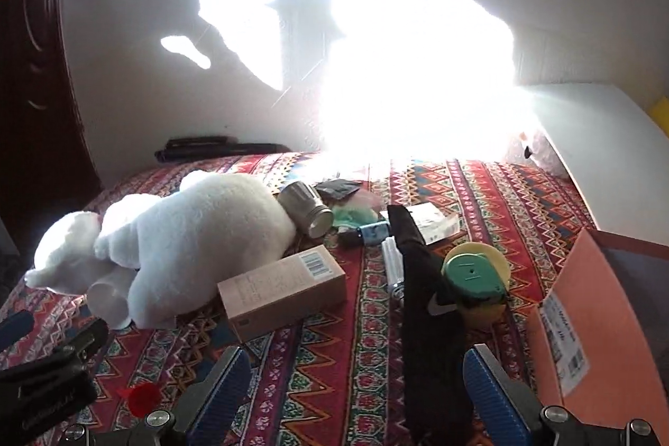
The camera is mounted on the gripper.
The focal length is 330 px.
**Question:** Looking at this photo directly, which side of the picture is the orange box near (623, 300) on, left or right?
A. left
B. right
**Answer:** B. right

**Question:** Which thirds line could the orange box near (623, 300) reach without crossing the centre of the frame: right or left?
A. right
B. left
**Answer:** A. right

